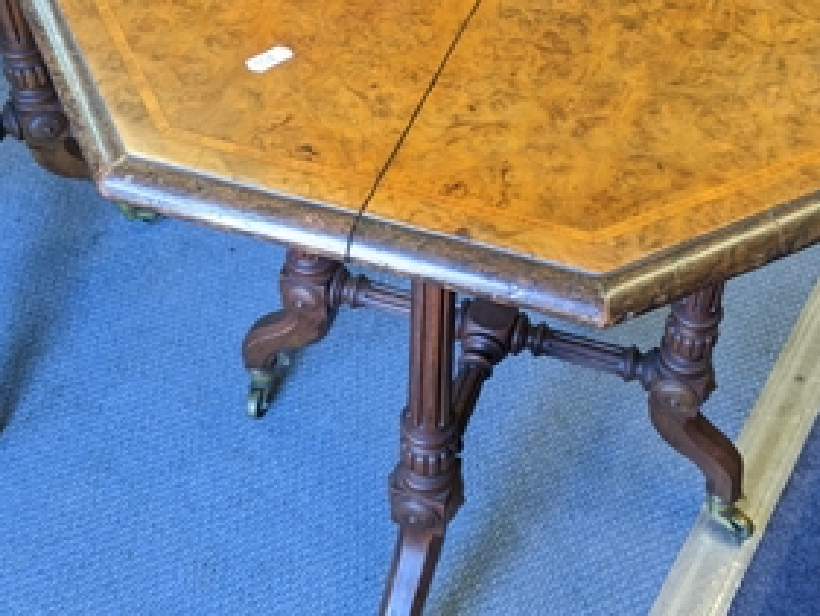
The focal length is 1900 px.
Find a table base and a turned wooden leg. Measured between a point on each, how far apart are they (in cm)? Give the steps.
Table base: pixel (453, 401), depth ~ 167.5 cm
Turned wooden leg: pixel (418, 486), depth ~ 162.4 cm
Difference in the image plane ~ 7.1 cm
Depth difference = 167.5 - 162.4 = 5.1 cm
Distance = sqrt(difference in the image plane**2 + depth difference**2) = sqrt(7.1**2 + 5.1**2) = 8.7 cm
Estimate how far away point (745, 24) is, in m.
1.411
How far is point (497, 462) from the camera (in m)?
1.870
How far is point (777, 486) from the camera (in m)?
1.862
